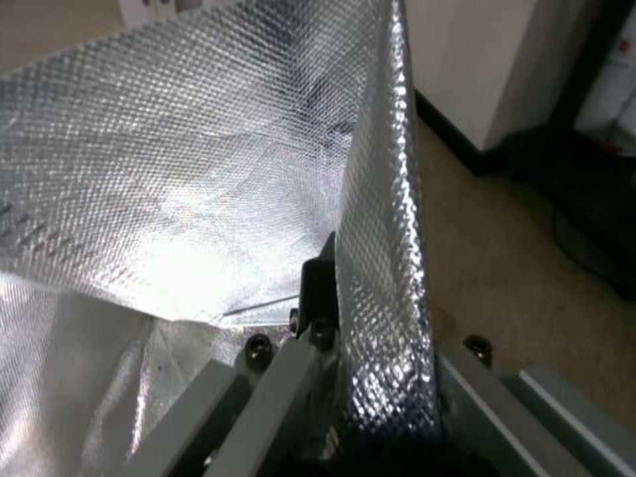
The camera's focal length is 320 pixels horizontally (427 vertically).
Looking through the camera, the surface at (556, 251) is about 73.8 centimeters away.
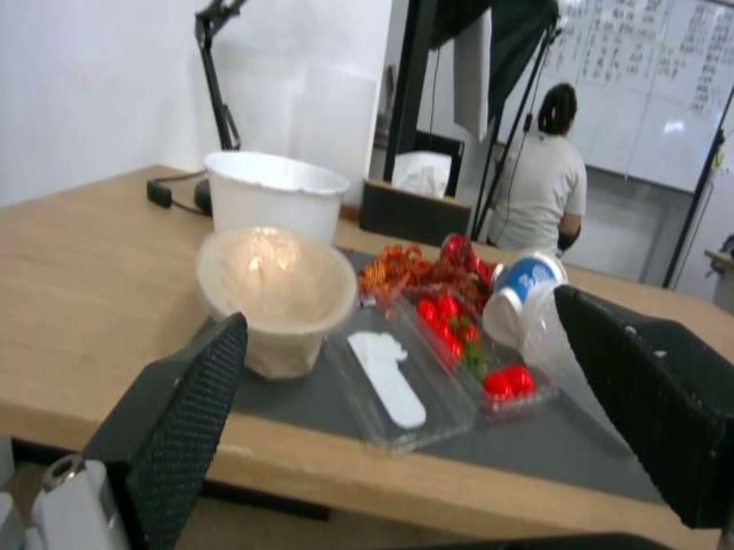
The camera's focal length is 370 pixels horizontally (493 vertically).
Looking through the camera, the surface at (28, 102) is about 81.3 centimeters away.
